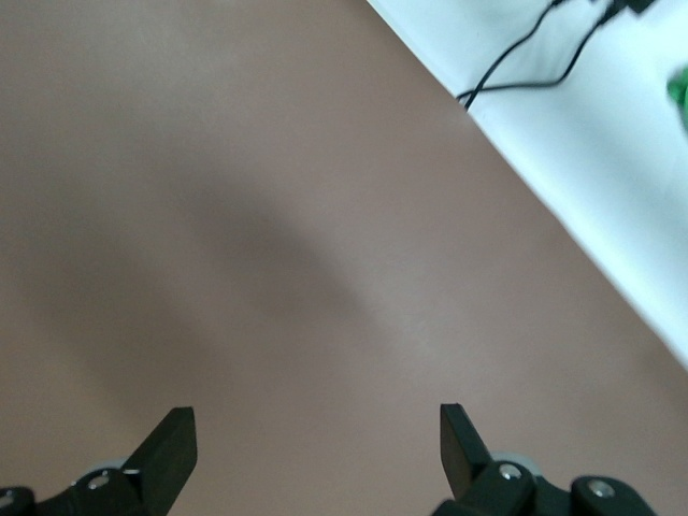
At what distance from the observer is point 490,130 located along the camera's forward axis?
0.526 meters

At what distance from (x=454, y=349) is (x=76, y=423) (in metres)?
0.484

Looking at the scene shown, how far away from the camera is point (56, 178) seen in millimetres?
537

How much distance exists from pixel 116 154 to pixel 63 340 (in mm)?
248

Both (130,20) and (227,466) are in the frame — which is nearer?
(227,466)

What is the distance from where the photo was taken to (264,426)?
0.516 metres

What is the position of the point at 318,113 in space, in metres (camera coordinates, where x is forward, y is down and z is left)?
(0.537, -0.189, 0.036)

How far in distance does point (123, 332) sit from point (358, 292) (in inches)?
11.95

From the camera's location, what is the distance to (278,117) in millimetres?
538

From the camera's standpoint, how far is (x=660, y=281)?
509 mm

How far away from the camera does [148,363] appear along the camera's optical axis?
1.716ft

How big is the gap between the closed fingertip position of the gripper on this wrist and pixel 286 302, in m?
0.366

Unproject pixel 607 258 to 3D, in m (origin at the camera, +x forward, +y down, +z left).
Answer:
(0.513, -0.001, -0.325)

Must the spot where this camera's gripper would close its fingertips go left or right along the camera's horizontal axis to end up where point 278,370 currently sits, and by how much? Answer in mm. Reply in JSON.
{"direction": "left", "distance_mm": 74}

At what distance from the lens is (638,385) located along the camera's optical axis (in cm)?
51.0

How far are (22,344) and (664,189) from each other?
2.745ft

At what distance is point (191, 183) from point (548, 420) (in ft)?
1.771

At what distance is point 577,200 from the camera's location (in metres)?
0.518

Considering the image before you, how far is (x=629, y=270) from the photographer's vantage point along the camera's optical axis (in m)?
0.512

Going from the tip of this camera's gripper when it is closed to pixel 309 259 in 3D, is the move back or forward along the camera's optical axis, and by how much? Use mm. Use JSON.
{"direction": "forward", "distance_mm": 363}

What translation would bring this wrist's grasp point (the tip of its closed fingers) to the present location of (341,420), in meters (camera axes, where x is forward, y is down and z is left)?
(0.352, 0.140, -0.004)

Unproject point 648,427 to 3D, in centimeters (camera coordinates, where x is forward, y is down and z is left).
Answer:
(50.7, 20.6, -37.1)

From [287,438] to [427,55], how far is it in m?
0.517
